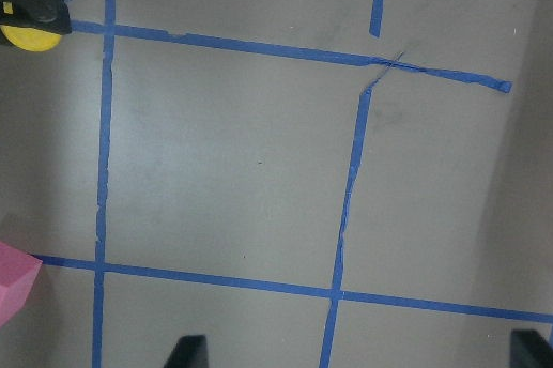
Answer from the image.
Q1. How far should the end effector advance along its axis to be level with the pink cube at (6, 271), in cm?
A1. around 31.0 centimeters

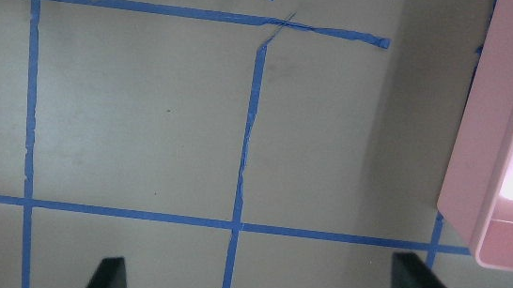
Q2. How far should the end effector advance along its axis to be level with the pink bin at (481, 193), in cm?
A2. around 25.9 centimeters

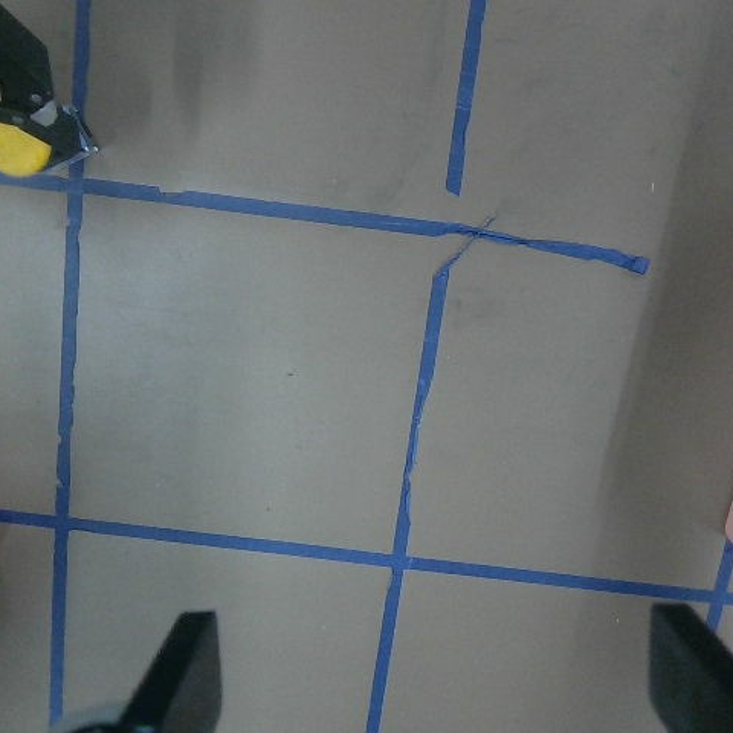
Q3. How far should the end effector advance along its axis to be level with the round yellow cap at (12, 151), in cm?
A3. around 23.3 centimeters

